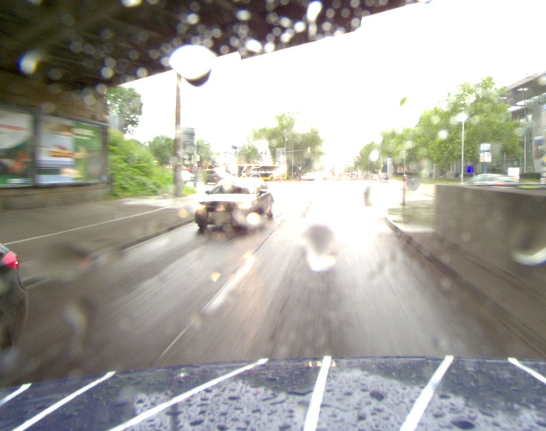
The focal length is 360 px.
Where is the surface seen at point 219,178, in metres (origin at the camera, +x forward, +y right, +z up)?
(42.75, -5.70, 4.37)

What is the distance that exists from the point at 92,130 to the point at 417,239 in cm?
1515

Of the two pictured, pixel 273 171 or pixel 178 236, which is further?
pixel 273 171

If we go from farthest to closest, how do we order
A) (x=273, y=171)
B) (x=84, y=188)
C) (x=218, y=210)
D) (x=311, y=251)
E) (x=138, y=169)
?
(x=273, y=171) > (x=138, y=169) > (x=84, y=188) > (x=218, y=210) > (x=311, y=251)

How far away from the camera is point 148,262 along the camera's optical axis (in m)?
7.46

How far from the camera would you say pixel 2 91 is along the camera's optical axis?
12.8 m

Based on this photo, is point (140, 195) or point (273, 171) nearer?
point (140, 195)

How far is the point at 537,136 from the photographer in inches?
2552

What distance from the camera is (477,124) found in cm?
4739

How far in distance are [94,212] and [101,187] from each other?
402 centimetres

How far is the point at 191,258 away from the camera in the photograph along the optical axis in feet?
25.3

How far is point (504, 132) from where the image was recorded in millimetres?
50841

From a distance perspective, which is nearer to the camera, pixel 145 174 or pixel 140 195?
pixel 140 195

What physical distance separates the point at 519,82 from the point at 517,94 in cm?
978

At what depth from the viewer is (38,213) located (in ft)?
45.6

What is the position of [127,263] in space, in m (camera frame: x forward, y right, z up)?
(7.42, -2.63, -0.85)

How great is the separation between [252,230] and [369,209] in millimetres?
6595

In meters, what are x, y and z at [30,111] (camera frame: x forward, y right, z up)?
(13.10, -7.87, 3.54)

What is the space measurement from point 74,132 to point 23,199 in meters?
3.51

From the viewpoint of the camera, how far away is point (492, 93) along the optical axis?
4849 centimetres

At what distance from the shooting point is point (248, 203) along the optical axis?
10141 millimetres

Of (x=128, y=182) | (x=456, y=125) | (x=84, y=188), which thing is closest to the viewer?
(x=84, y=188)

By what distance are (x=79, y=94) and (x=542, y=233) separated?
19.9 metres
